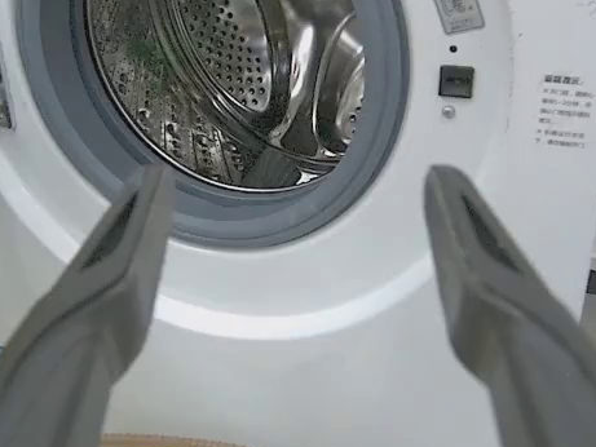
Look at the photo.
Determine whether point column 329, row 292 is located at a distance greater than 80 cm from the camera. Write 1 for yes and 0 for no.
0
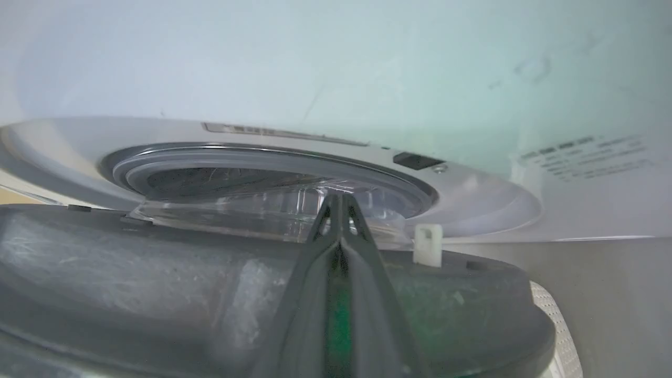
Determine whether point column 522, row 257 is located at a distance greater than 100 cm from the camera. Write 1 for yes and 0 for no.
0
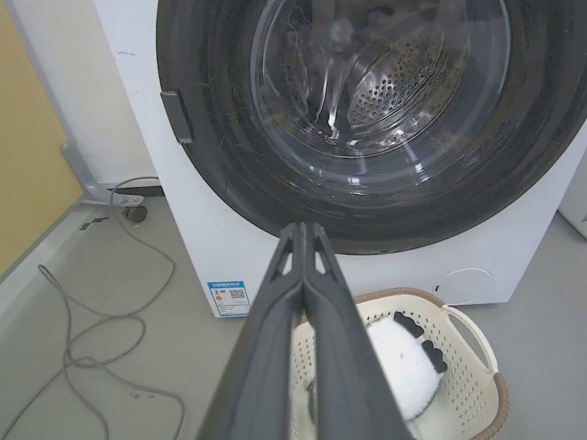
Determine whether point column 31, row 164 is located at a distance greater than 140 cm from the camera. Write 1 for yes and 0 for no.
0
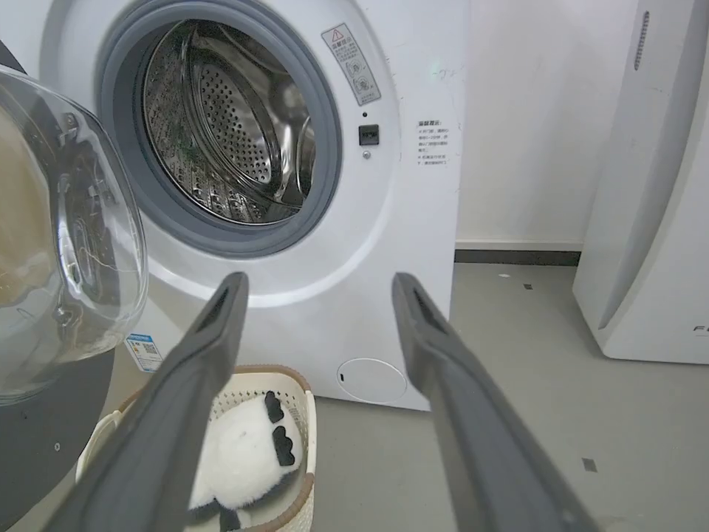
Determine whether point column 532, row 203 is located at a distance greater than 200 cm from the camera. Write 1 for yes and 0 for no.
0
